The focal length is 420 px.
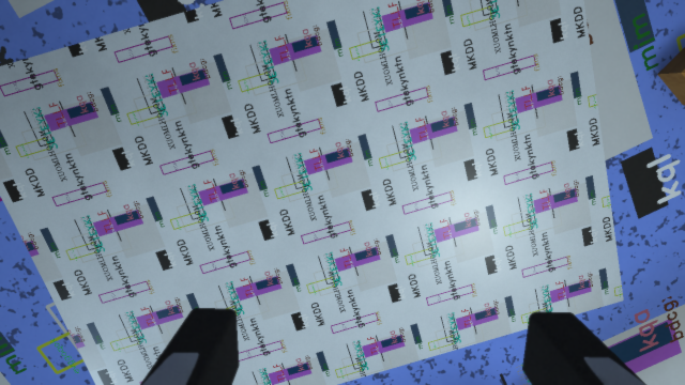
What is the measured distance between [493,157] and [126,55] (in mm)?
184

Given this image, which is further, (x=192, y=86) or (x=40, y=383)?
(x=40, y=383)

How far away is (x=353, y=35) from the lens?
196 mm

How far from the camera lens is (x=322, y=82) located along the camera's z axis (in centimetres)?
20.0

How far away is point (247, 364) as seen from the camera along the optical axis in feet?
0.762

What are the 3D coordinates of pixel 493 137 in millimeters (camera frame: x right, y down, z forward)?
(77, -28, 212)

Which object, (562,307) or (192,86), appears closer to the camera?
(192,86)

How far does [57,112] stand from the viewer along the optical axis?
0.196m

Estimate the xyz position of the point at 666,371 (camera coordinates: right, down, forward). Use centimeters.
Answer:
(19.6, 10.9, 25.2)

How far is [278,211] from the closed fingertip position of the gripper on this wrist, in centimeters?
12.4

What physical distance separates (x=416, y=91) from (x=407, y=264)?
9.1 centimetres

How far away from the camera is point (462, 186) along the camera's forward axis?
217 mm

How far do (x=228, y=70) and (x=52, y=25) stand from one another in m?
0.079

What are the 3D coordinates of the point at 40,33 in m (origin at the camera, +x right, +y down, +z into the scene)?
(-0.136, -0.072, 0.188)

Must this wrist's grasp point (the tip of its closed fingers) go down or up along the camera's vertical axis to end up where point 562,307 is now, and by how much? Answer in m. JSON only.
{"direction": "down", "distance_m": 0.030}

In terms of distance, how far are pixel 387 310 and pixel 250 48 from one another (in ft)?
0.503

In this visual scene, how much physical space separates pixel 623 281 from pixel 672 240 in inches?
1.37

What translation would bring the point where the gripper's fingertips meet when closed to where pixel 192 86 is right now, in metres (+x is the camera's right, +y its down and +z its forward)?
(-0.080, -0.086, 0.097)

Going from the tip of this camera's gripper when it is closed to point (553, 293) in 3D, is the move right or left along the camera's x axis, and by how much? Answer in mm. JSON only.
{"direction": "right", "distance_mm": 110}

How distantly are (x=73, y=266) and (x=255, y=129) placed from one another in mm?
118

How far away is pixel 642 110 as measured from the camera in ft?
0.703

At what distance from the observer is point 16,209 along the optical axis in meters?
0.205

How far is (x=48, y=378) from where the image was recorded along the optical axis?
0.227 metres

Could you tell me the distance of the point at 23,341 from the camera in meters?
0.221
